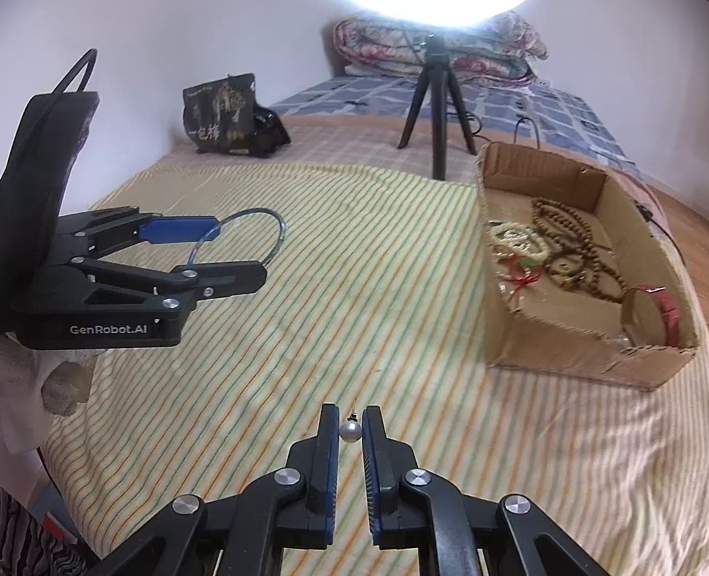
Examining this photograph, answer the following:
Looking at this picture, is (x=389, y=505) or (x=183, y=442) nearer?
(x=389, y=505)

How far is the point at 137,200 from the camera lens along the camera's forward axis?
467mm

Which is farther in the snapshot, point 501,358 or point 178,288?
point 501,358

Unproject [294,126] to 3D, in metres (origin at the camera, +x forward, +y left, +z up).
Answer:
(0.596, 0.117, 0.329)

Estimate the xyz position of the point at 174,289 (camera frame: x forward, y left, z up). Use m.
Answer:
(0.129, 0.080, 0.001)

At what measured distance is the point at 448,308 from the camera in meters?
0.245

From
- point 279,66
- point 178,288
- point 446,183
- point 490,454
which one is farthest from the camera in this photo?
point 279,66

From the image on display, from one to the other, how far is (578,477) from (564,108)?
1.166 metres

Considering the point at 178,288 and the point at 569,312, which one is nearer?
the point at 178,288

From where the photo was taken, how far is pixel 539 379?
0.640 feet

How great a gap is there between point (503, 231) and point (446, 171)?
155 millimetres

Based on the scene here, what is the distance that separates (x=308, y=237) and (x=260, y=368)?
148 millimetres

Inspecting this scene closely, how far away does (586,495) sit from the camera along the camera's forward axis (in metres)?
0.132

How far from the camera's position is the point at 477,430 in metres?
0.177

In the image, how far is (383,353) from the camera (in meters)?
0.224

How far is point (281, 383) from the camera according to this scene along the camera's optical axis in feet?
0.710

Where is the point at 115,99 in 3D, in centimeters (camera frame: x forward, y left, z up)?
(44.6, 47.1, 40.4)

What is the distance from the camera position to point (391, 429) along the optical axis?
18.5cm

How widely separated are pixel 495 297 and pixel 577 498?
0.458 feet

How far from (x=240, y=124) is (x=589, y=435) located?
59.3 cm

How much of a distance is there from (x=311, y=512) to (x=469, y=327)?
0.197m

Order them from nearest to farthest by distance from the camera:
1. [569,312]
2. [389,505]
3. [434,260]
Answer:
[389,505] → [569,312] → [434,260]

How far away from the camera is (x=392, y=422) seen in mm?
188
